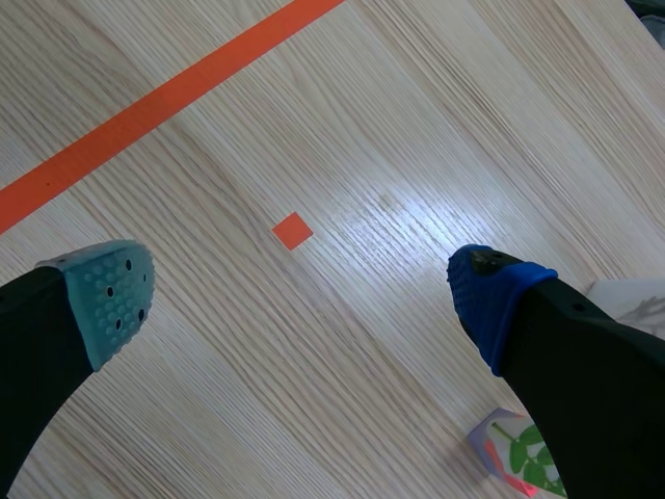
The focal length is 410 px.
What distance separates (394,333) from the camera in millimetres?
277

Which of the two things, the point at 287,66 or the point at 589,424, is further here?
the point at 287,66

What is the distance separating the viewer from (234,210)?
10.25 inches

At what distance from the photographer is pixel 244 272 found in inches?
10.12

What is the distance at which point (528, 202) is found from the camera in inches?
12.64

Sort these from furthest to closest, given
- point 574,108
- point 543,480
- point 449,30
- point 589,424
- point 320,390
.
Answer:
1. point 574,108
2. point 449,30
3. point 320,390
4. point 543,480
5. point 589,424

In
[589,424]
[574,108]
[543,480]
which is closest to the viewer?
[589,424]

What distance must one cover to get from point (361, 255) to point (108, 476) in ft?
0.644

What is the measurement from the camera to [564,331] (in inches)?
2.98

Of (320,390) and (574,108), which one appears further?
(574,108)

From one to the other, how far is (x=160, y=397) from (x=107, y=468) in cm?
4.5

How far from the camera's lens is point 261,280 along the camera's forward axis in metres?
0.259

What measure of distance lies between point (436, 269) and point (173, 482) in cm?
21.3

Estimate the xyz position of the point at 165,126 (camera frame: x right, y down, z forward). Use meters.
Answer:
(-0.110, -0.077, 0.256)

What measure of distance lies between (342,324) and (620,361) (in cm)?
21.2

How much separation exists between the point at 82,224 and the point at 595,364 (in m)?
0.259

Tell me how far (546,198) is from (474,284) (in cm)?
26.5

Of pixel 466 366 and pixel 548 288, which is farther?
pixel 466 366

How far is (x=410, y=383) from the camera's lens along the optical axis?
27.6 cm

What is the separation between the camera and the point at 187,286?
0.810ft

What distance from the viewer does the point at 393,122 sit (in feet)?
0.982

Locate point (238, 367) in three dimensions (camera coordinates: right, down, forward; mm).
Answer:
(-61, 73, 248)

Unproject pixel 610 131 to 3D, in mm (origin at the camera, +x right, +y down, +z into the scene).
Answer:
(239, -102, 353)
